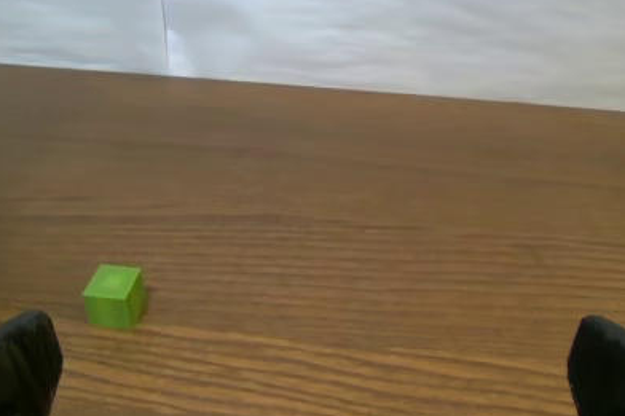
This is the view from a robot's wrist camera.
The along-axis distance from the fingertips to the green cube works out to 15.9 cm.
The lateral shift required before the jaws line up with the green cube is 11.6 cm left.
